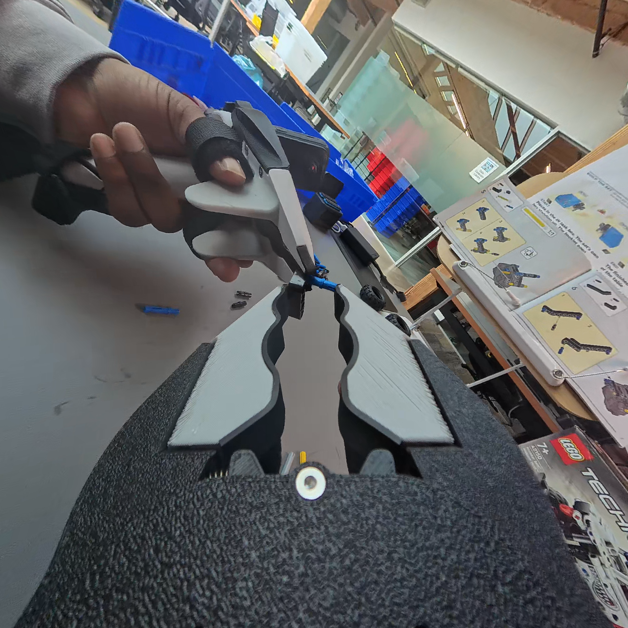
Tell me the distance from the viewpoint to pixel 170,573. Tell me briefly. The camera depth at pixel 170,573 is 1.6 inches.
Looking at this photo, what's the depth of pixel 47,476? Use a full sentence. The estimated depth of pixel 47,476 from the camera is 4.6 inches.
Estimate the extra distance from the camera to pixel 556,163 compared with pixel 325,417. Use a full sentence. From the viewpoint, pixel 556,163 is farther than pixel 325,417 by approximately 128.4 inches.
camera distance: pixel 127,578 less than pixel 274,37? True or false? true
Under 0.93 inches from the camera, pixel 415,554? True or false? false
